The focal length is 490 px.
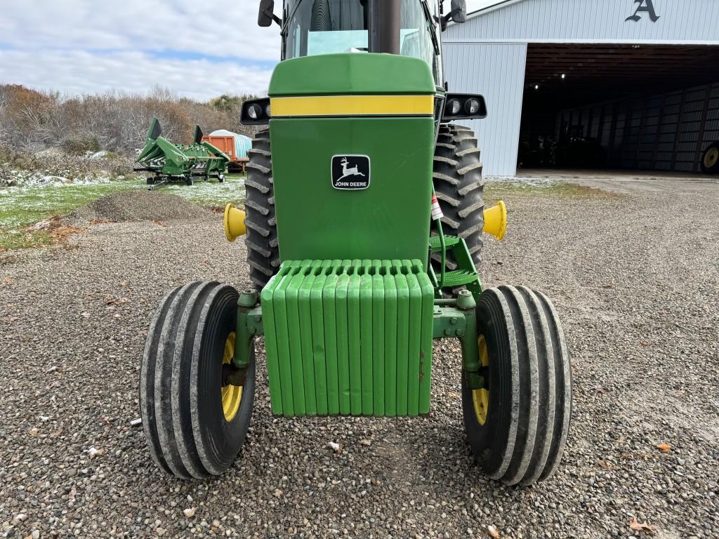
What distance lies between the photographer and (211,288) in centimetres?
216

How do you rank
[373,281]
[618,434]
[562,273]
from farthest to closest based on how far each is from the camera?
1. [562,273]
2. [618,434]
3. [373,281]

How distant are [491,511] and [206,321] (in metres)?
1.40

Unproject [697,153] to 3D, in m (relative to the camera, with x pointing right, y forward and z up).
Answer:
(15.21, 22.19, 5.23)

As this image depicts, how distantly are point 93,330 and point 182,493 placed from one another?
221 cm

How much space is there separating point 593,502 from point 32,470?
8.18ft

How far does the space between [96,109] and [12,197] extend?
2016 centimetres

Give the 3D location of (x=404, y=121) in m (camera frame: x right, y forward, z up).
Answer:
(0.18, 1.99, 0.60)

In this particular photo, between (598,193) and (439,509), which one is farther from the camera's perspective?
(598,193)

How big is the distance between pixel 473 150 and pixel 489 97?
13.2 metres

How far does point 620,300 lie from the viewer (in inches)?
176

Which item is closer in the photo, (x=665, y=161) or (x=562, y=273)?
(x=562, y=273)

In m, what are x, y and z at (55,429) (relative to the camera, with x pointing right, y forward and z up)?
(-1.60, 2.59, -0.84)

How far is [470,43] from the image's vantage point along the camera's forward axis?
15.0m

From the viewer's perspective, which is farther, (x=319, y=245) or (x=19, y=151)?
(x=19, y=151)

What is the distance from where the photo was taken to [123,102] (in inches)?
1166

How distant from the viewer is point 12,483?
2182mm

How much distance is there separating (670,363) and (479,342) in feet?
6.21

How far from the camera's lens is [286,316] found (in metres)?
1.81

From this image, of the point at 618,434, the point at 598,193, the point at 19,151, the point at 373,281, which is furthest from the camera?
the point at 19,151

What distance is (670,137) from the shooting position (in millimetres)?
24094

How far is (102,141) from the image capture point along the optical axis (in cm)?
2606

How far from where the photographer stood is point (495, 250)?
6379 millimetres
